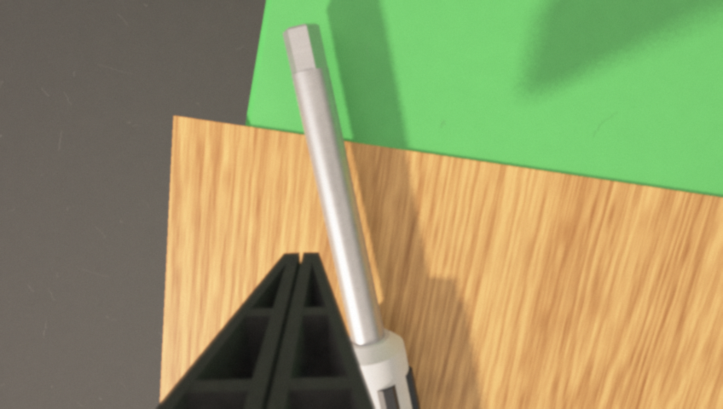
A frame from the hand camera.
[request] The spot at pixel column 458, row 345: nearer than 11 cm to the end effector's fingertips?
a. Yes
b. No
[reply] a
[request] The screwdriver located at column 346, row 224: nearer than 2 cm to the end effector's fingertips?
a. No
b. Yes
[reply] a
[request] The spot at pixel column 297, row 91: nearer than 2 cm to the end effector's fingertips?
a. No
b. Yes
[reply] a
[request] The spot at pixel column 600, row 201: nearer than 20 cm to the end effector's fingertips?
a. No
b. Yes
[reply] b
